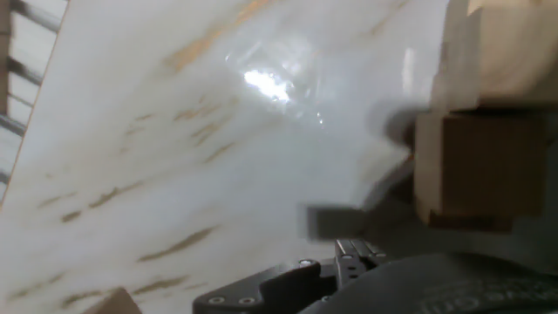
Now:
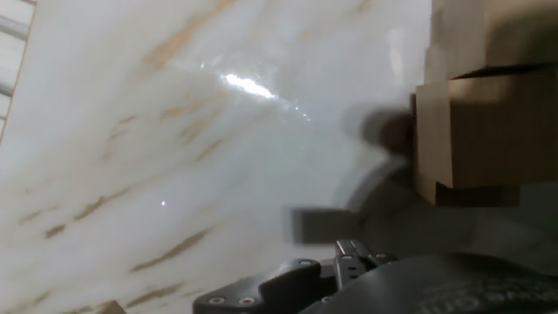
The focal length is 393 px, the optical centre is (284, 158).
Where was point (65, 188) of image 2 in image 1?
[83, 177]
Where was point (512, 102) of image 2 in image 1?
[505, 139]
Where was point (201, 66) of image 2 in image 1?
[218, 72]
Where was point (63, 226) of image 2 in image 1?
[78, 212]
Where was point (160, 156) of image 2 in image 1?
[173, 154]
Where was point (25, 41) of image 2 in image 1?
[56, 34]
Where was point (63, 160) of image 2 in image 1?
[82, 150]
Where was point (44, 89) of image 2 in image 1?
[69, 83]
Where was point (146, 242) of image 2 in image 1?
[154, 234]
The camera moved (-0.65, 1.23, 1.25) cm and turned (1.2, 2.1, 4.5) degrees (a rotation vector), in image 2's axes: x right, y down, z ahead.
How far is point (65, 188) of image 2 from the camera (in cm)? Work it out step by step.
In image 1: (83, 177)
Lens distortion: small
Without the rotation = (83, 177) rotated by (-1.2, -2.1, -4.5) degrees = (67, 202)
Shift in y = 202 − 188 = 14 px
Pixels from centre = 202 − 158 = 44 px
Depth = (focal length × move down − pixels from centre × move ahead) ÷ shift = (393 × 1.23 − 44 × 1.25) ÷ 14 = (483.39 − 55) ÷ 14 = 428.39 ÷ 14 = 30.6 cm
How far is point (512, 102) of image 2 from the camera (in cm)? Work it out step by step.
In image 1: (505, 139)
Lens distortion: small
Without the rotation = (505, 139) rotated by (-1.2, -2.1, -4.5) degrees = (484, 131)
Shift in y = 131 − 102 = 29 px
Pixels from centre = 131 − 158 = -27 px
Depth = (focal length × move down − pixels from centre × move ahead) ÷ shift = (393 × 1.23 − (-27) × 1.25) ÷ 29 = (483.39 − (-33.75)) ÷ 29 = 517.14 ÷ 29 = 17.8 cm
